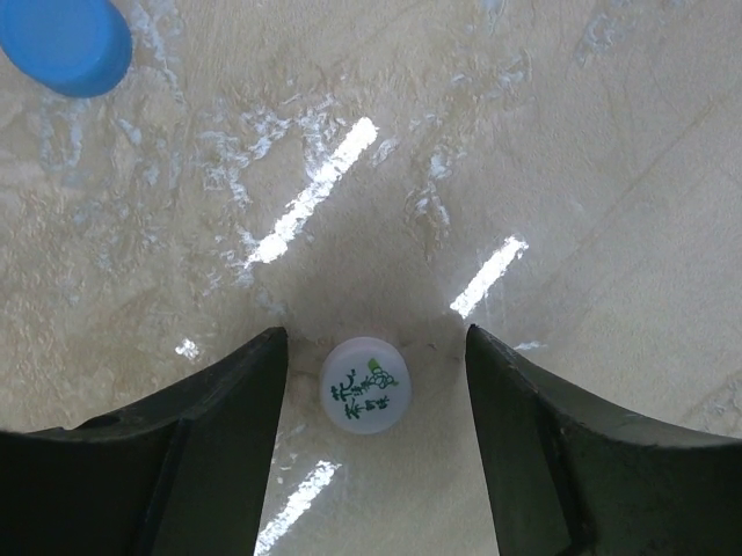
### In the approach direction, what's the distance between the fingertips and the blue cap seen at x=71, y=45? In mm, please.
Something like 53mm.

### Relative to where the hand is now, is the blue cap seen at x=71, y=45 left or right?
Looks like left.

